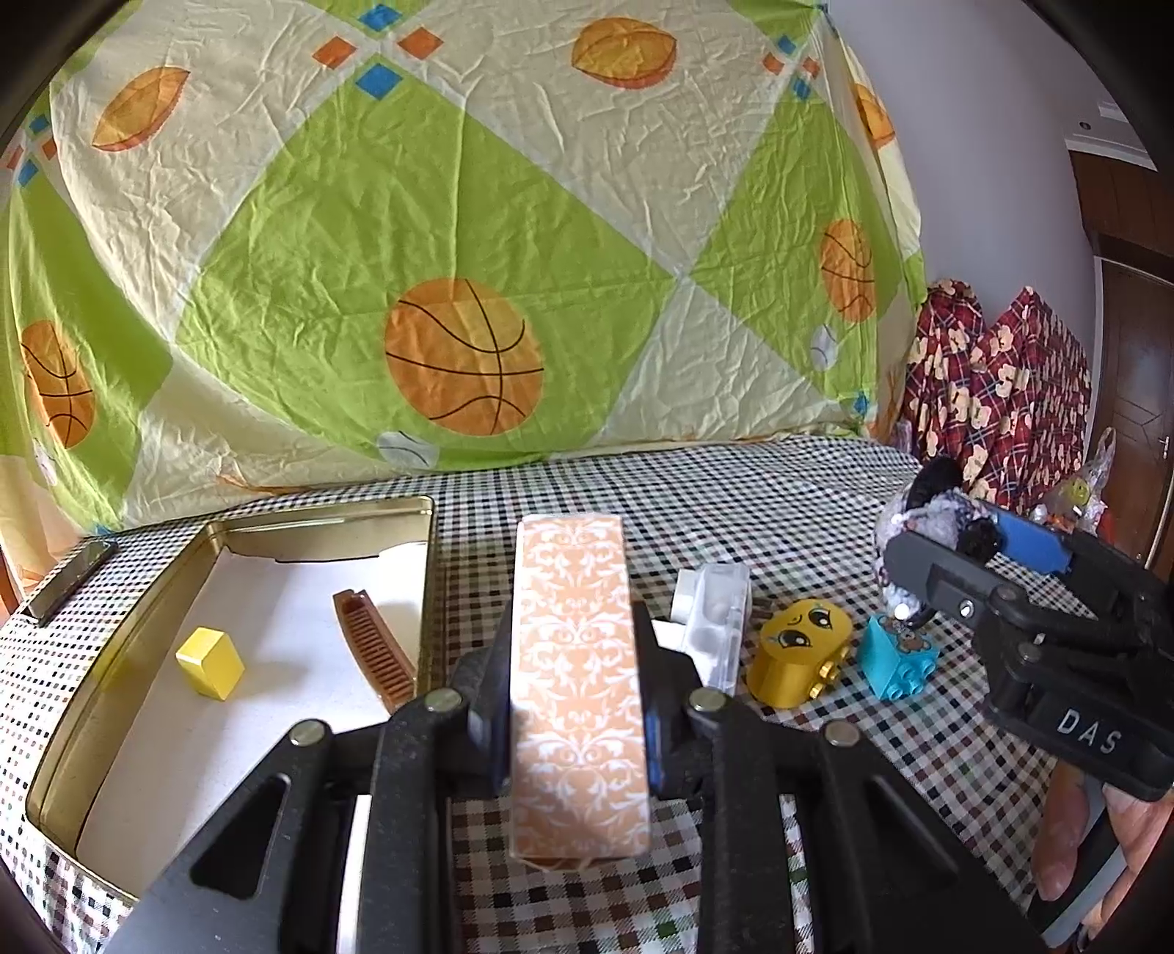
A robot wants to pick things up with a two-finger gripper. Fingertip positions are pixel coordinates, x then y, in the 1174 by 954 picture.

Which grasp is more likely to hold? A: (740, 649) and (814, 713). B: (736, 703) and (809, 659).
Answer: A

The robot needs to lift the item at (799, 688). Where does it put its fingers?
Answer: [[757, 633], [845, 699]]

